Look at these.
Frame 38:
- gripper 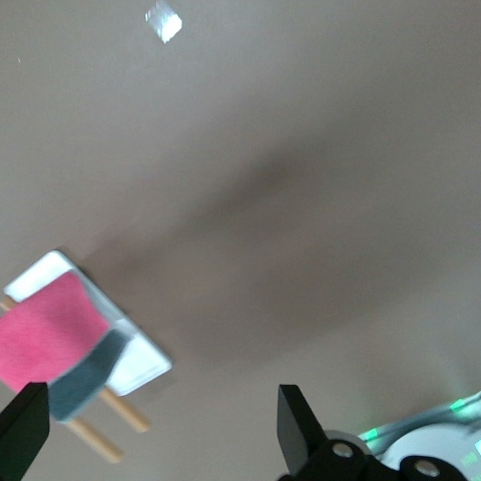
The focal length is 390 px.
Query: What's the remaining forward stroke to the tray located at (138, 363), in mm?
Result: 405 mm
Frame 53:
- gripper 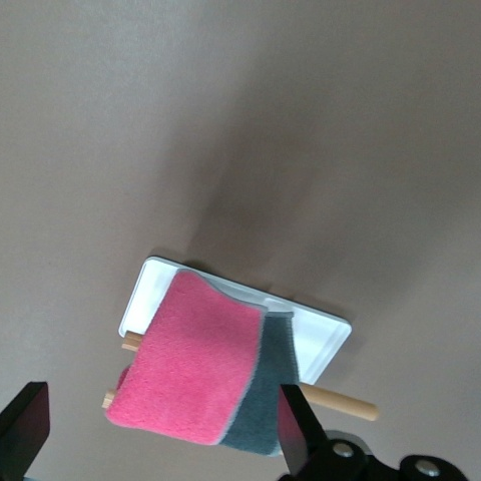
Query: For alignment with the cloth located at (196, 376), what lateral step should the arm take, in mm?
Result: 16 mm right
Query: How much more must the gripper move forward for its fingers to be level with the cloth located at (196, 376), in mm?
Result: 145 mm
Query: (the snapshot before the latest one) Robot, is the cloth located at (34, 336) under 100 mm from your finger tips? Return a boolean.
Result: False
